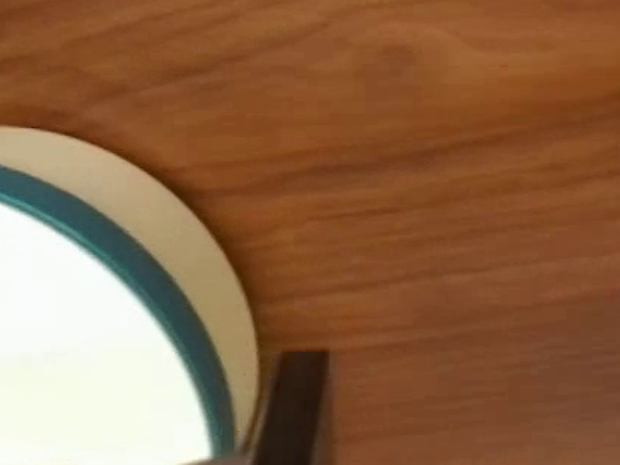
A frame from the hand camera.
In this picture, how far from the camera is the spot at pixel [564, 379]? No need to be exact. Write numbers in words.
eleven inches

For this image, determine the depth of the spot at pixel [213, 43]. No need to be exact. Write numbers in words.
eleven inches

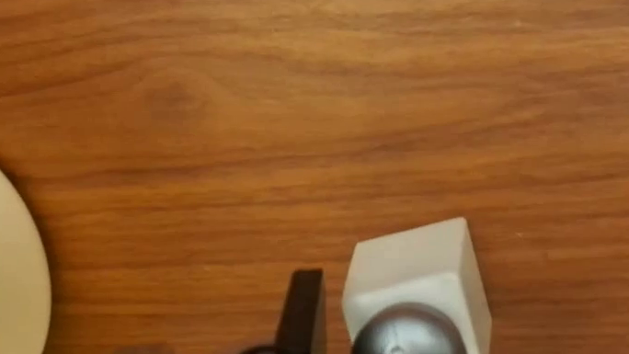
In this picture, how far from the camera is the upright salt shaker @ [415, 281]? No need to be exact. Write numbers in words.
six inches

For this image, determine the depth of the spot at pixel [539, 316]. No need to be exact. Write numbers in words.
eight inches

